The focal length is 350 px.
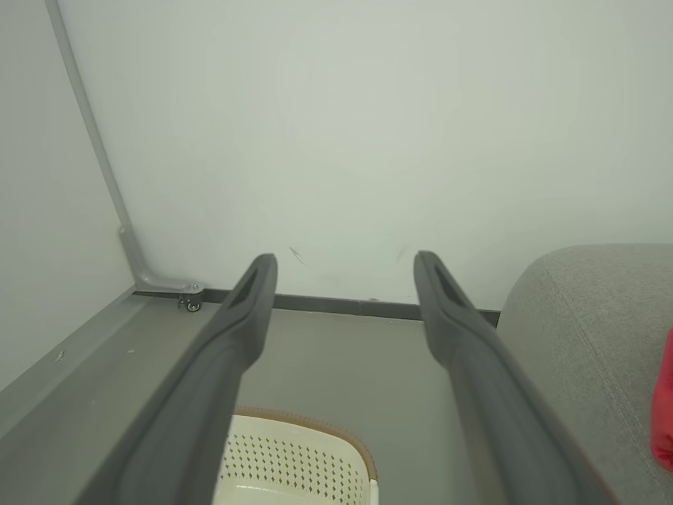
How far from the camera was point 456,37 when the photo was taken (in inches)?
25.12

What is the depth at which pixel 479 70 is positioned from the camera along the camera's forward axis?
2.140 feet

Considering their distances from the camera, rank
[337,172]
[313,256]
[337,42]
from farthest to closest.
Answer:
[313,256]
[337,172]
[337,42]

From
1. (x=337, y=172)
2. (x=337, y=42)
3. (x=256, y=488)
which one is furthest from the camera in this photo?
(x=337, y=172)

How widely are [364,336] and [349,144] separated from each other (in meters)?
0.472

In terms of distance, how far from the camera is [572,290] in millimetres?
422

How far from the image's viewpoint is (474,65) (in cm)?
65.1

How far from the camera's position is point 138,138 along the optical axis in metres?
0.884

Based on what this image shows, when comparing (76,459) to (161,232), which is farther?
(161,232)

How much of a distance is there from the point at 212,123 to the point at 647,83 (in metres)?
0.850

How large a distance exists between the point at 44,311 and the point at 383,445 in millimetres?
804

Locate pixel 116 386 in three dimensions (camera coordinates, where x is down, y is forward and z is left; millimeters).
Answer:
(318, 779, 525)

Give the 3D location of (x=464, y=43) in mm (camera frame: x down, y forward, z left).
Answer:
(-370, 639, -227)

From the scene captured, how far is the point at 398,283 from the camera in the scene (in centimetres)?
90.0

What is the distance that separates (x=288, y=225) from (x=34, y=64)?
66.7 centimetres

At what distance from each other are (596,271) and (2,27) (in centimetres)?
114.9

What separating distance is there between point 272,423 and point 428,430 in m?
0.319

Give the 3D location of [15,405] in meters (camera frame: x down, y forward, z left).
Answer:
(0.333, 0.688, 0.704)

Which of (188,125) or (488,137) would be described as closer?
(488,137)

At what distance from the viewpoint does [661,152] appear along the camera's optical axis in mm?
641

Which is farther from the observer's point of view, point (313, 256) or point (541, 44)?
point (313, 256)

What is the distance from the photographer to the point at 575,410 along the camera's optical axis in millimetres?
322

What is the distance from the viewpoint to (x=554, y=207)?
73.0cm
